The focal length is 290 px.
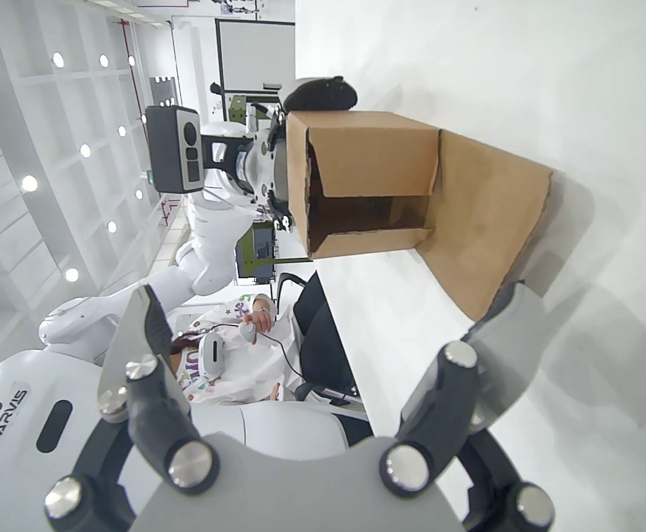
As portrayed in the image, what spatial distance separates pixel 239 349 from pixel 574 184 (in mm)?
1021

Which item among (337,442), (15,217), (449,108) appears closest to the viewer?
(449,108)

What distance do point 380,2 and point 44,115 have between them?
6161 millimetres

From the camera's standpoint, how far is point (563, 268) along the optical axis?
10.3 centimetres

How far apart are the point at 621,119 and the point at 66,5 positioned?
7.341 metres

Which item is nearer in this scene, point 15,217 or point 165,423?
point 165,423

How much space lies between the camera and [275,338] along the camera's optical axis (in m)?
1.009

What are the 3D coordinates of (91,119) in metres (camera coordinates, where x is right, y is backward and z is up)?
(-4.214, -4.894, 2.678)

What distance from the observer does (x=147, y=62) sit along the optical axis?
18.366 feet

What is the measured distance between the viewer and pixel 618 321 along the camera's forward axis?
0.280 feet

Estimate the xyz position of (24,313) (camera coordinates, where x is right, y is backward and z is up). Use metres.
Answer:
(-4.302, -3.785, -0.682)

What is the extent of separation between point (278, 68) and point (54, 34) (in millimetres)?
5474

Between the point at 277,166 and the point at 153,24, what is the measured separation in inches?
294.63

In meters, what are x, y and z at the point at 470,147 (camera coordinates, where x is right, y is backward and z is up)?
(0.072, -0.139, 0.058)

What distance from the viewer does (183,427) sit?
6.4cm

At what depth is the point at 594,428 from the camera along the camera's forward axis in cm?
9.4

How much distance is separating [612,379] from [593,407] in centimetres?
1.4

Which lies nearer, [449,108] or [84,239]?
[449,108]

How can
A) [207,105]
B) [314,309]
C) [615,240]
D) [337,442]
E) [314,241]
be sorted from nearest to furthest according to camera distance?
[615,240]
[314,241]
[337,442]
[314,309]
[207,105]

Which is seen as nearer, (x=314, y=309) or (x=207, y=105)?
(x=314, y=309)

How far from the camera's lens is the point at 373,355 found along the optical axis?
0.326 meters

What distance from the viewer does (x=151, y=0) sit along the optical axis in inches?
194.13

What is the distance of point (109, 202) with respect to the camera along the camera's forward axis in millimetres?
5354
